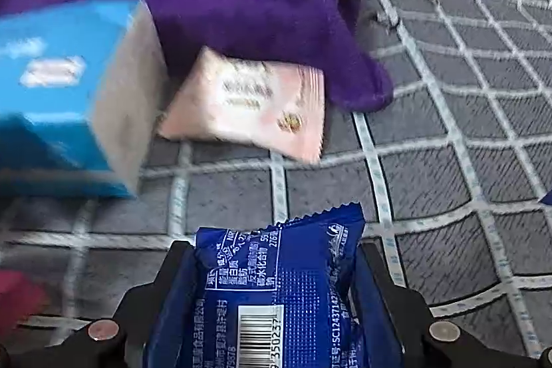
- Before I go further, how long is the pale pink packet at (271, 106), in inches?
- About 3 in, I think.
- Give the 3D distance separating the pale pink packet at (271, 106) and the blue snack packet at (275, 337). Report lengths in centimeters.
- Somewhere around 11 cm.
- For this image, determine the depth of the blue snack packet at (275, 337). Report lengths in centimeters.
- It's roughly 10 cm from the lens.
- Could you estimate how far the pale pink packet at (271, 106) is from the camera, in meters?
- 0.19 m from the camera.
